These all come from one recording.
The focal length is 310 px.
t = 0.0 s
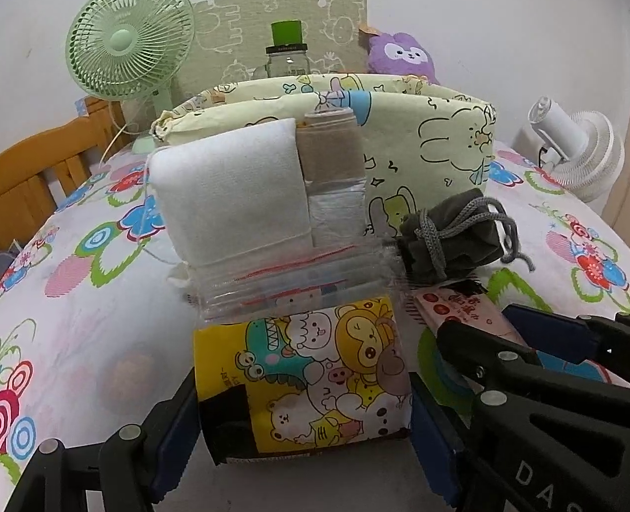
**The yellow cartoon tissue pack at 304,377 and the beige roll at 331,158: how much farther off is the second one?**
46 millimetres

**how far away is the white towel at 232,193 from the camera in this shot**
131 millimetres

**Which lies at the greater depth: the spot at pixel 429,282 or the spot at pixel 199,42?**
The spot at pixel 199,42

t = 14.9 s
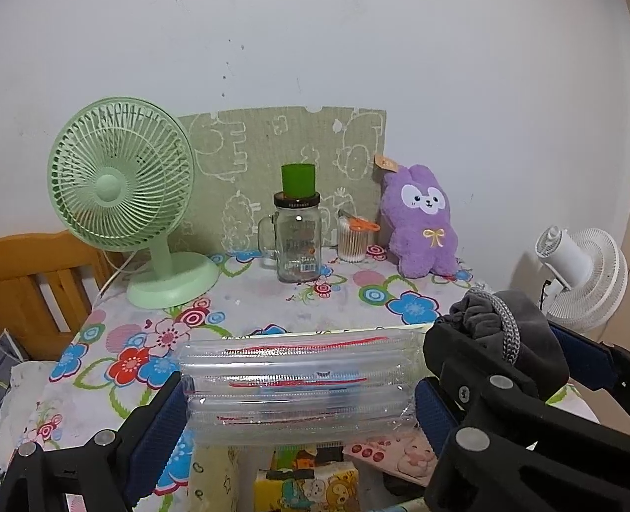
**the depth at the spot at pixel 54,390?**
259 millimetres

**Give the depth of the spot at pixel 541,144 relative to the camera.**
596 millimetres

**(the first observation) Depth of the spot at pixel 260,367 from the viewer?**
93 millimetres

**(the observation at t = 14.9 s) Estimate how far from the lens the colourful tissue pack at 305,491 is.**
156 millimetres

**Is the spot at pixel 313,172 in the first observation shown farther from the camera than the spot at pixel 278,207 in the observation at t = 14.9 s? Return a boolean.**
False

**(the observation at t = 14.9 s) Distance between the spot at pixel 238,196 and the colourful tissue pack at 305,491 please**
517 millimetres

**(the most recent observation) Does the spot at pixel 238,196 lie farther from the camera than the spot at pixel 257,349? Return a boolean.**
True

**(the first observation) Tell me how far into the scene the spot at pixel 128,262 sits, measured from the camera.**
206 millimetres

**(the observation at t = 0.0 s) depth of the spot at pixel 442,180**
167 millimetres

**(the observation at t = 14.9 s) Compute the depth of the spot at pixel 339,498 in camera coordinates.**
155 millimetres

